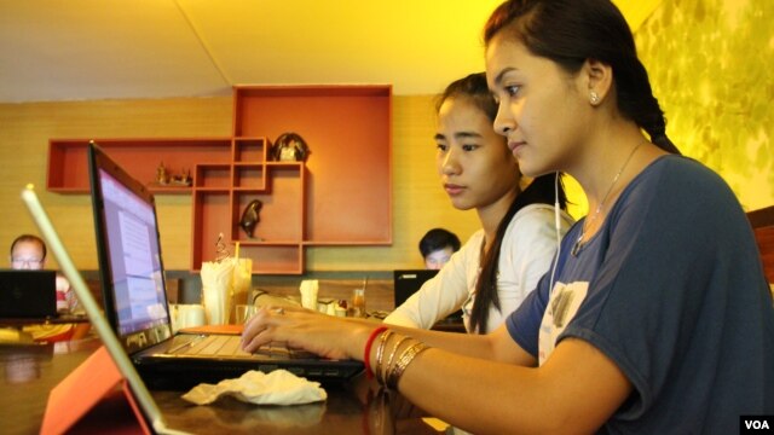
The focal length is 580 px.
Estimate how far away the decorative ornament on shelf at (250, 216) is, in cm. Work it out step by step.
Edge pixels: (255, 199), (250, 239)
True size: about 26.7 cm
Size in pixels = sqrt((255 - 250)^2 + (239 - 199)^2) = 40 px
Distance from the camera = focal length * true size / size in pixels = 580 * 26.7 / 40 = 387.1 cm
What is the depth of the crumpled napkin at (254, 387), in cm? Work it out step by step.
Edge pixels: (182, 395), (327, 394)
True size: about 16.9 cm
Size in pixels = sqrt((327 - 182)^2 + (395 - 394)^2) = 145 px
Distance from the camera = focal length * true size / size in pixels = 580 * 16.9 / 145 = 67.6 cm
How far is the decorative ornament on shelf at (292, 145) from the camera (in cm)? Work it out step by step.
Edge pixels: (269, 150), (310, 150)
True size: about 27.5 cm
Size in pixels = 310 - 269 = 41 px
Distance from the camera = focal length * true size / size in pixels = 580 * 27.5 / 41 = 389.0 cm
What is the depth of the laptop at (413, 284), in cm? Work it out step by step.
Edge pixels: (394, 271), (459, 321)
True size: about 38.8 cm
Size in pixels = sqrt((459 - 394)^2 + (321 - 271)^2) = 82 px
Distance from the camera = focal length * true size / size in pixels = 580 * 38.8 / 82 = 274.4 cm
